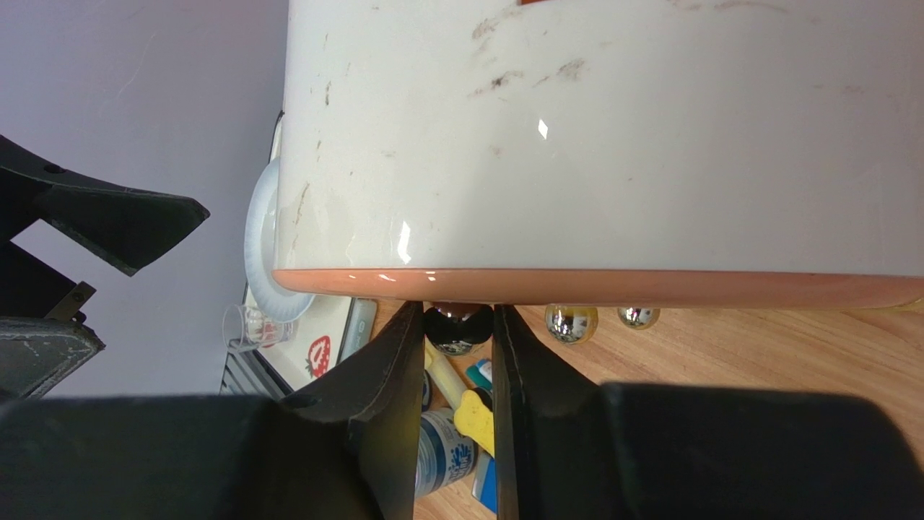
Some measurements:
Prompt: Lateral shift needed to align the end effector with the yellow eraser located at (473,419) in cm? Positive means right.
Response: 1.4

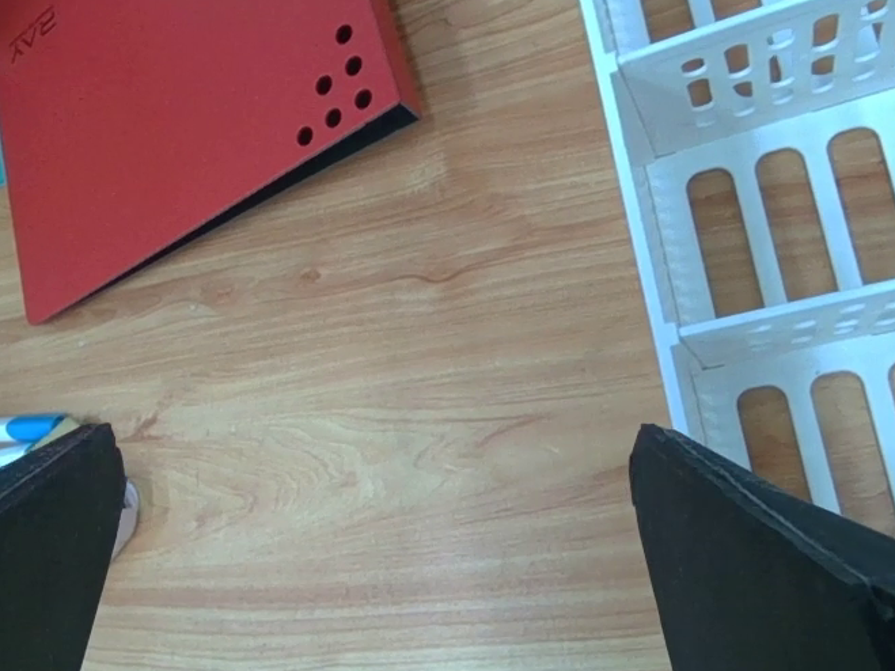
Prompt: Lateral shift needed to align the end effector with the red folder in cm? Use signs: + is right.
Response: -7.9

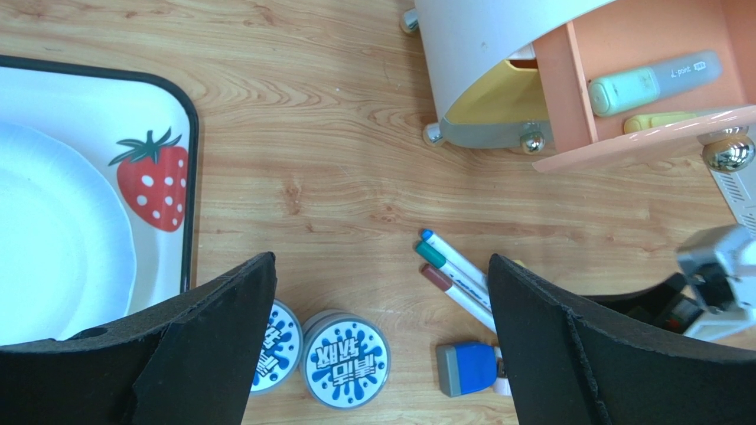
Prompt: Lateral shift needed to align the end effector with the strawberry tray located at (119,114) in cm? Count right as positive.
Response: -21.6

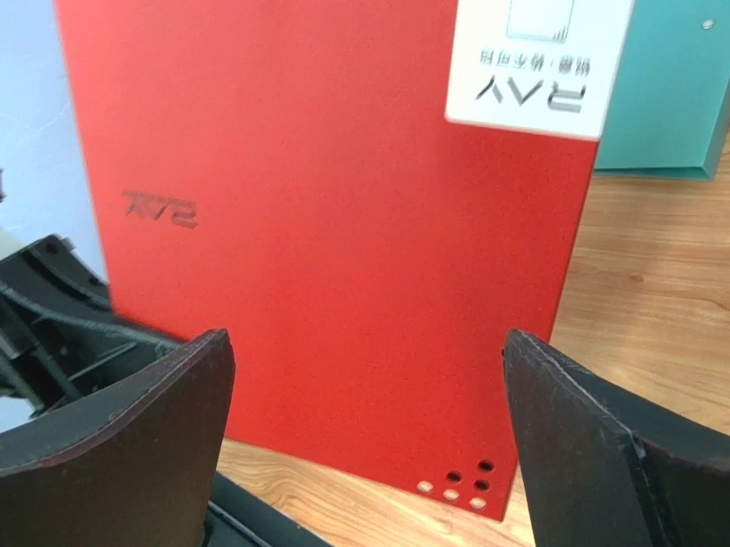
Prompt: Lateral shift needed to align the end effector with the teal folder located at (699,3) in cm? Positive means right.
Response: 23.7

